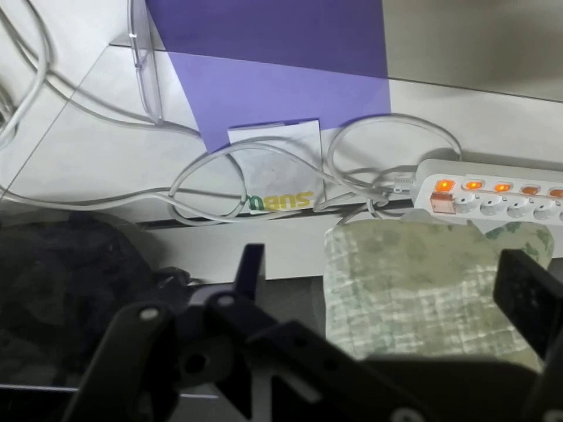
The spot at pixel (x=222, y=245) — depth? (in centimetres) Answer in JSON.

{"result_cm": 76.0}

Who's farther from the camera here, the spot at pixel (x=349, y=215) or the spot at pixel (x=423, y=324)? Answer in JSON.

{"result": "spot at pixel (x=349, y=215)"}

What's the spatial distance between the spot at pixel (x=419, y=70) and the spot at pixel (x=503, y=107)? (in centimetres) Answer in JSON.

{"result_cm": 13.1}

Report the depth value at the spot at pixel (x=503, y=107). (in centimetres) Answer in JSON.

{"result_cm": 55.7}

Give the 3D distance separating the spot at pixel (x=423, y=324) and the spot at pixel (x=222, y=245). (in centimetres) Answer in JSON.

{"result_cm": 53.2}

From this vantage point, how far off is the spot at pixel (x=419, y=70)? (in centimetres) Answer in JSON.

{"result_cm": 52.8}

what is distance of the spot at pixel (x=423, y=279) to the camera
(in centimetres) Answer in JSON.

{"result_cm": 27.2}

